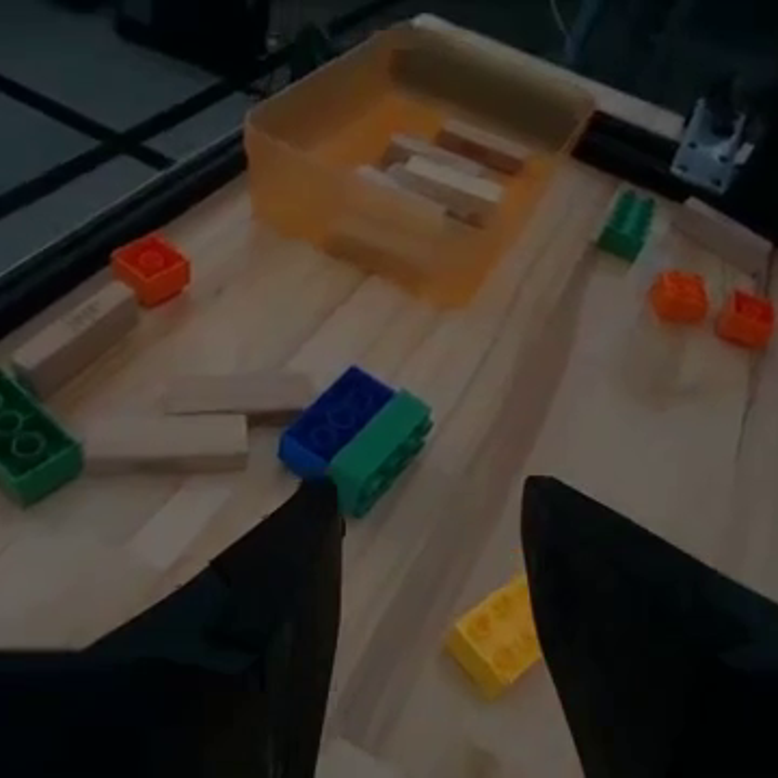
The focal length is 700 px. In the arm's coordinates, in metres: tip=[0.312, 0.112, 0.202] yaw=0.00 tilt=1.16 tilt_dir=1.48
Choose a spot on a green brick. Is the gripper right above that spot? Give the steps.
Green brick: pixel (5, 424)
Where the gripper would land: below the picture
Gap right in the picture ≈ -0.149 m
Gap up in the picture ≈ 0.155 m
Picture right, in the arm's axes = (cos(yaw), sin(yaw)) = (cos(0.00), sin(0.00)) = (1.000, 0.000)
Picture up, in the arm's axes = (-sin(yaw), cos(yaw)) = (0.000, 1.000)
Move = gap right × picture right + gap up × picture up = -0.149 × (1.000, 0.000) + 0.155 × (0.000, 1.000) = (-0.149, 0.155) m
New position = tip + move = (0.312, 0.112) + (-0.149, 0.155) = (0.163, 0.267) m
Distance to move = √((-0.149)² + 0.155²) = 0.215 m
Lined up (within 0.02 m)? 0.215 ≥ 0.02, so no
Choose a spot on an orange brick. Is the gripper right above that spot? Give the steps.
Orange brick: pixel (148, 260)
Where the gripper would land: below the picture
Gap right in the picture ≈ -0.113 m
Gap up in the picture ≈ 0.280 m
Picture right, in the arm's axes = (cos(yaw), sin(yaw)) = (cos(0.00), sin(0.00)) = (1.000, 0.000)
Picture up, in the arm's axes = (-sin(yaw), cos(yaw)) = (0.000, 1.000)
Move = gap right × picture right + gap up × picture up = -0.113 × (1.000, 0.000) + 0.280 × (0.000, 1.000) = (-0.113, 0.280) m
New position = tip + move = (0.312, 0.112) + (-0.113, 0.280) = (0.199, 0.392) m
Distance to move = √((-0.113)² + 0.280²) = 0.302 m
Lined up (within 0.02 m)? 0.302 ≥ 0.02, so no
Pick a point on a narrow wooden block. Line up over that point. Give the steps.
Narrow wooden block: pixel (81, 336)
Where the gripper would land: below the picture
Gap right in the picture ≈ -0.131 m
Gap up in the picture ≈ 0.211 m
Picture right, in the arm's axes = (cos(yaw), sin(yaw)) = (cos(0.00), sin(0.00)) = (1.000, 0.000)
Picture up, in the arm's axes = (-sin(yaw), cos(yaw)) = (0.000, 1.000)
Move = gap right × picture right + gap up × picture up = -0.131 × (1.000, 0.000) + 0.211 × (0.000, 1.000) = (-0.131, 0.211) m
New position = tip + move = (0.312, 0.112) + (-0.131, 0.211) = (0.181, 0.323) m
Distance to move = √((-0.131)² + 0.211²) = 0.248 m
Lined up already (within 0.02 m)? 0.248 ≥ 0.02, so no
